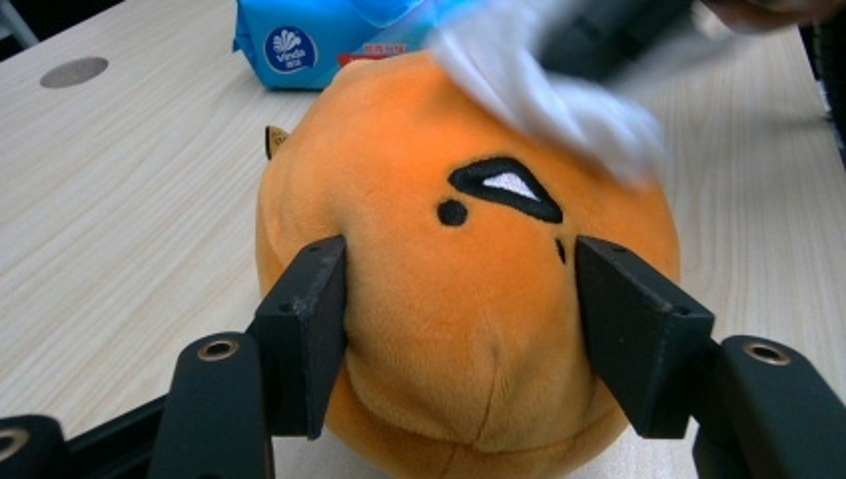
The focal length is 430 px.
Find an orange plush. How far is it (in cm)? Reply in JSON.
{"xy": [471, 398], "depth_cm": 7.3}
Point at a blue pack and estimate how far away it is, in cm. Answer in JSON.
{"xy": [300, 36], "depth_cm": 26.2}
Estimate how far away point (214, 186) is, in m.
0.240
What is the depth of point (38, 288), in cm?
20.1
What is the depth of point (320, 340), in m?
0.072
